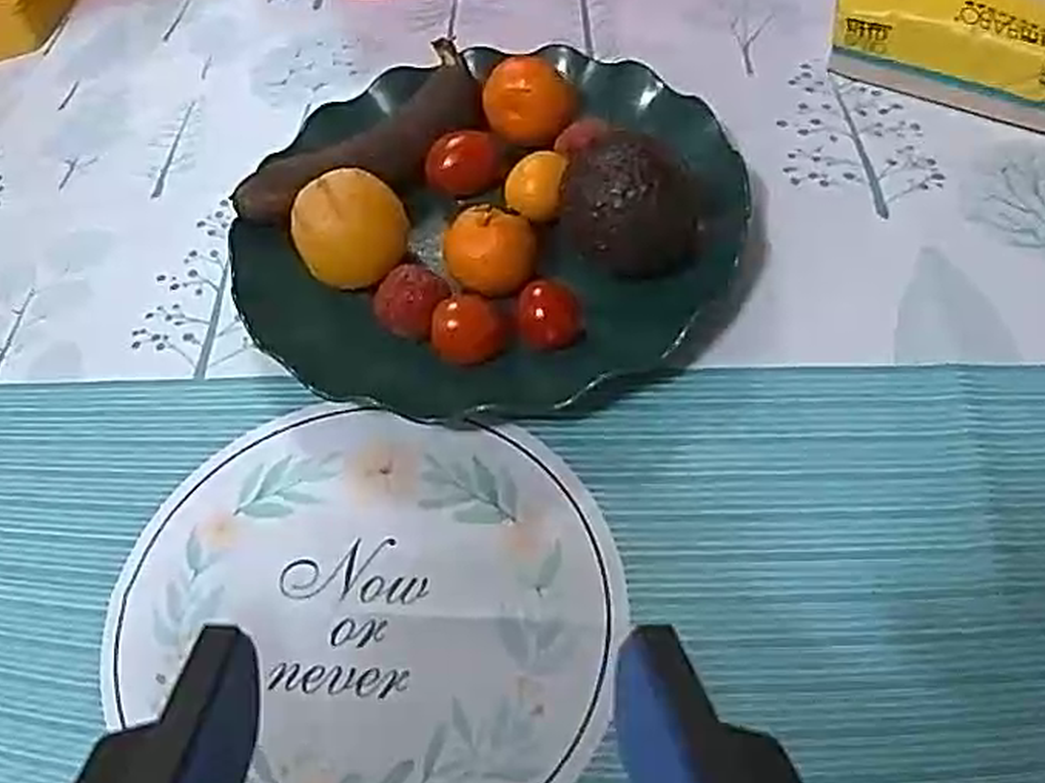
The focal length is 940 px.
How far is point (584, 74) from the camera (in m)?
0.464
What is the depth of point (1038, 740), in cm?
25.7
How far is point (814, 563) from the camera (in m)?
0.314
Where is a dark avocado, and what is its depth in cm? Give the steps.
Position in the image: (632, 193)
Edges: (624, 277), (638, 133)
Size in pixels = sqrt((638 - 624)^2 + (277 - 133)^2) = 145 px
Actual size: about 6.0 cm
Depth = focal length * actual size / size in pixels = 940 * 6.0 / 145 = 38.9 cm
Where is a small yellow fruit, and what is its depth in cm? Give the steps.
Position in the image: (350, 222)
Edges: (307, 184), (388, 270)
Size in pixels = sqrt((388 - 307)^2 + (270 - 184)^2) = 118 px
Actual size: about 5.2 cm
Depth = focal length * actual size / size in pixels = 940 * 5.2 / 118 = 41.4 cm
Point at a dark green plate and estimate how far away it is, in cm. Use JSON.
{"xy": [324, 333], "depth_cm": 40.9}
